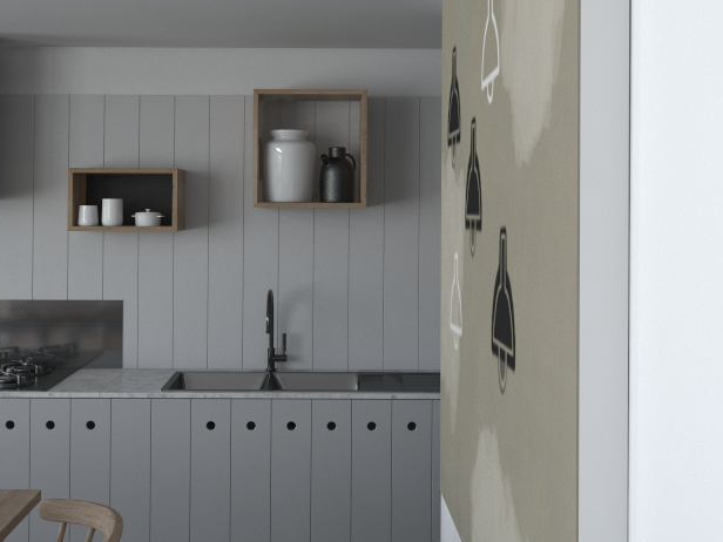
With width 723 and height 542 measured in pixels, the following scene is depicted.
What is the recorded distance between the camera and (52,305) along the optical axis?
177 inches

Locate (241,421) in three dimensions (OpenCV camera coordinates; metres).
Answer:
(-0.46, 0.57, 3.98)

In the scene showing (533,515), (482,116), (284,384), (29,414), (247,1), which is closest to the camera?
(533,515)

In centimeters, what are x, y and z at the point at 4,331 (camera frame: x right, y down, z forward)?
(-155, 26, 448)

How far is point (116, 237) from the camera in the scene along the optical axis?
14.7 feet

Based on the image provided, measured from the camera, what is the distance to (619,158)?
3.80 ft

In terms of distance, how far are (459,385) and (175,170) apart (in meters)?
2.38

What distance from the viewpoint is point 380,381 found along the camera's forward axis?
14.0 feet

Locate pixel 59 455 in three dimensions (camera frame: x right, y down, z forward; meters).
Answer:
(-1.15, 0.70, 3.96)

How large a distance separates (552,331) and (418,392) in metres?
2.76

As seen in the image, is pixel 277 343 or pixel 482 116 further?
pixel 277 343

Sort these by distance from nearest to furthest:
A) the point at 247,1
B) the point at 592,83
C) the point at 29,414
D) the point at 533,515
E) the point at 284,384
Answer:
the point at 592,83
the point at 533,515
the point at 247,1
the point at 29,414
the point at 284,384

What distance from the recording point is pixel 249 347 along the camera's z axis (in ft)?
14.9

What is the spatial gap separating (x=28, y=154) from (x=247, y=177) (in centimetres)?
95

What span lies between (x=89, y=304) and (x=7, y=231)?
0.48 m

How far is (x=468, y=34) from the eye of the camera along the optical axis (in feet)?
6.53

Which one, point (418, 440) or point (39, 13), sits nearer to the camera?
point (39, 13)

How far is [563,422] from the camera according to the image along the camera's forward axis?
4.06ft

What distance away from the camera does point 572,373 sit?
1194 mm

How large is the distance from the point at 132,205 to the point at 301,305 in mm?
855

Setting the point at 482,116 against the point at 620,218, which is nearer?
the point at 620,218

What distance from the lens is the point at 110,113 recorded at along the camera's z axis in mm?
4442

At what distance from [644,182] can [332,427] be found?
11.7 feet
